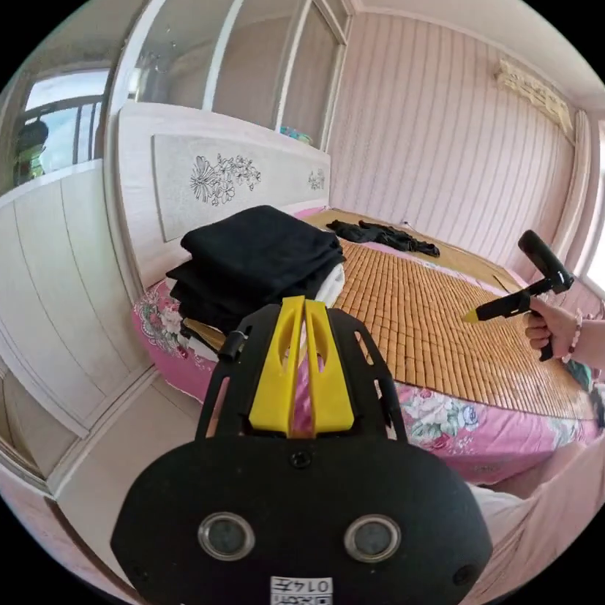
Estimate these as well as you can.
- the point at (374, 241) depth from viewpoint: 49 inches
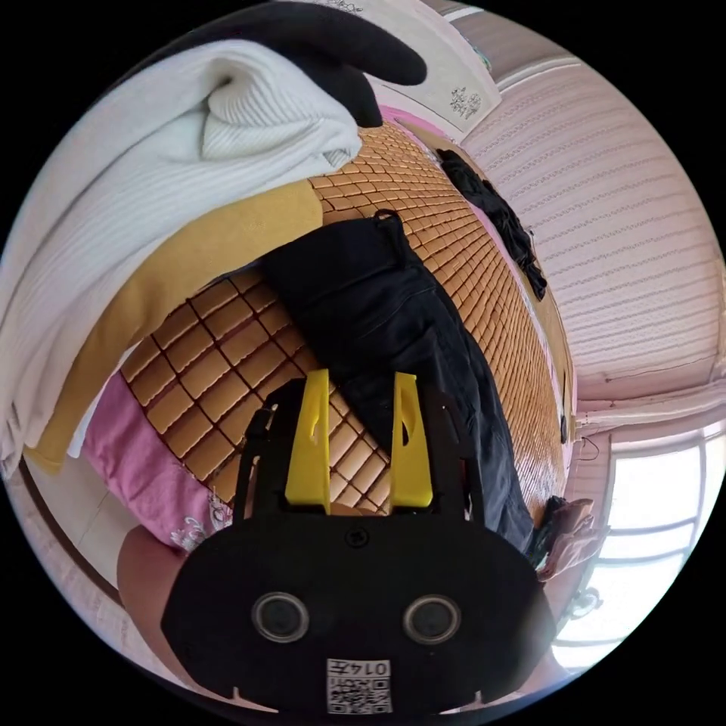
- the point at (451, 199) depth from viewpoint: 18 inches
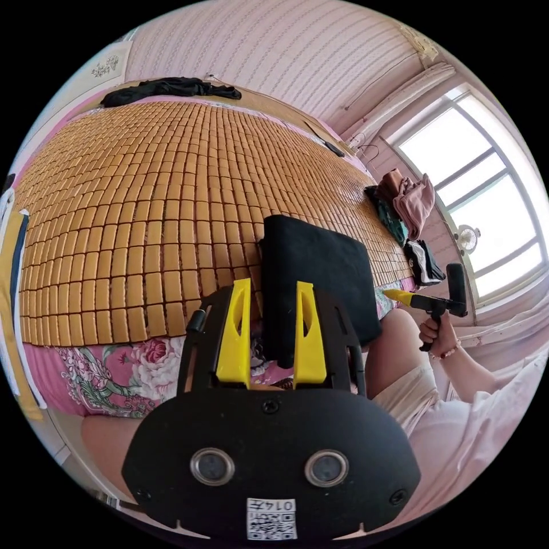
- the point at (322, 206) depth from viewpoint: 17 inches
